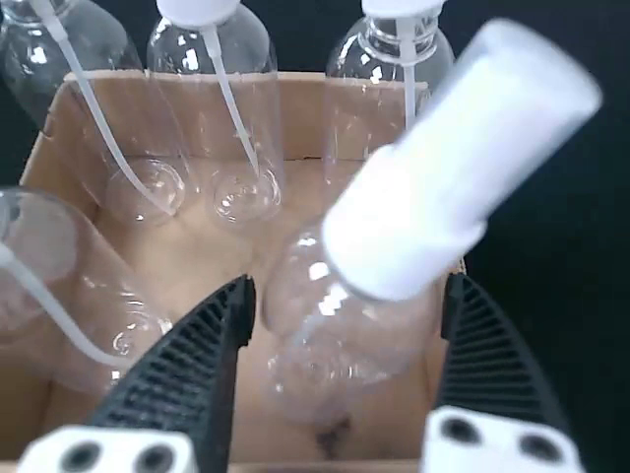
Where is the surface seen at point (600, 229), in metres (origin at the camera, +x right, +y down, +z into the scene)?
(0.135, -0.001, 0.209)

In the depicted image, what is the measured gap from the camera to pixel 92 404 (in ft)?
0.57

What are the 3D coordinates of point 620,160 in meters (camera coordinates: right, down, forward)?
(0.157, -0.036, 0.226)

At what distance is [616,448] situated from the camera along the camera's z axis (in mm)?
164

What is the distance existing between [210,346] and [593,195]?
0.20 metres

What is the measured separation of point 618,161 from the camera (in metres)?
0.23

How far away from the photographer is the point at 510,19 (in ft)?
0.92

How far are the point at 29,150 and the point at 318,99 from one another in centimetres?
15.4

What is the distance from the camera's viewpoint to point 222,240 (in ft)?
0.67

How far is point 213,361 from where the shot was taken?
9.9 centimetres

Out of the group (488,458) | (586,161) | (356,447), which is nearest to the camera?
(488,458)

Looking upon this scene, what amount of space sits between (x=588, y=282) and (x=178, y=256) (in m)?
0.18

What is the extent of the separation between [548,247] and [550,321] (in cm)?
3.5

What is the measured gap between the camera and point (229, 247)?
20.2 cm

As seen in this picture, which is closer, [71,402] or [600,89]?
[71,402]

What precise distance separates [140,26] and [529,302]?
26.4 centimetres

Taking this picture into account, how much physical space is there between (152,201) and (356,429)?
129 millimetres

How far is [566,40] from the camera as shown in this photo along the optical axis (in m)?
0.27

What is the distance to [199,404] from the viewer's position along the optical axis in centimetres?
8.8

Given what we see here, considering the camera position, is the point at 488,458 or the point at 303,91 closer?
the point at 488,458

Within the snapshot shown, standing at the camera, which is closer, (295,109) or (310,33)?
(295,109)

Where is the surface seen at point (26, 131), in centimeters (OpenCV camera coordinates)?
(-15.0, -5.2, 23.7)

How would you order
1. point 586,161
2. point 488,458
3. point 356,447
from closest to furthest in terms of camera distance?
point 488,458, point 356,447, point 586,161
